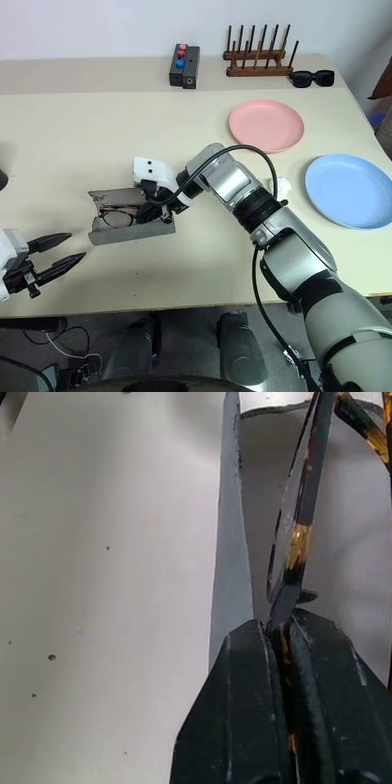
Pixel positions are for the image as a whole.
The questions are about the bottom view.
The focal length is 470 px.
Please verify whether the lens is less than 3.2 centimeters from the spot at [219, 694].

No.

Please verify whether the lens is less than 8.2 centimeters from the spot at [366, 692].

Yes.

Please verify whether the lens is less than 10 centimeters from the spot at [181, 450].

No.

Please verify whether the lens is less than 14 centimeters from the spot at [50, 395].

No.

Please verify whether the lens is less than 8 centimeters from the spot at [381, 721].

Yes.

